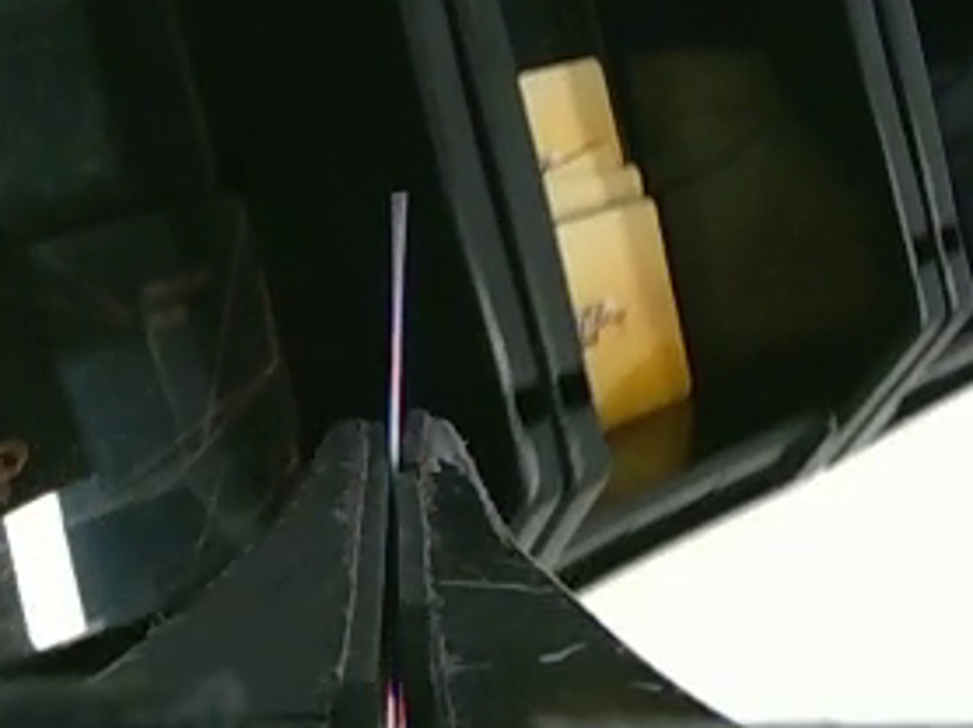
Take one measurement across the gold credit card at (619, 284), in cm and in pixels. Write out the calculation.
True size ≈ 5.3 cm
Opposite edges: (604, 210), (646, 412)
Size in the image = √((646 - 604)² + (412 - 210)²) = 206 px
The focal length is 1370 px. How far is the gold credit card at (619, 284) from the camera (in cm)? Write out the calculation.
Depth = focal length · true size / size in the image = 1370 · 5.3 / 206 = 35.2 cm
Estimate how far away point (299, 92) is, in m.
0.26
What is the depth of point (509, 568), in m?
0.10
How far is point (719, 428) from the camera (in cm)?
33.1
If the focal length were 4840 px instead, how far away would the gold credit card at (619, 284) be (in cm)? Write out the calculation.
Depth = focal length · true size / size in the image = 4840 · 5.3 / 206 = 124.5 cm
